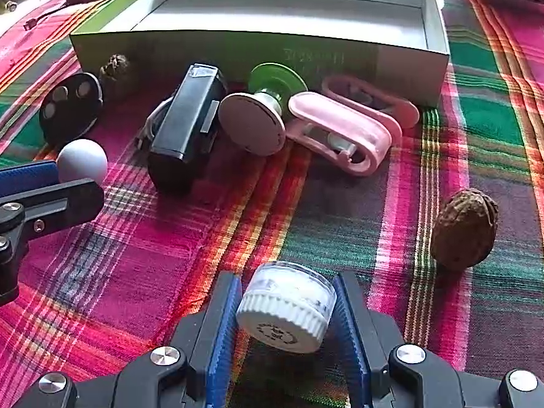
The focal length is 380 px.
Which side edge, right or left, could the white ball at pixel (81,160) reach with the shorter sideways trip?
=> Left.
If the image were rotated by four quarter turns, would the white ball sit on the left or right?
=> Left.
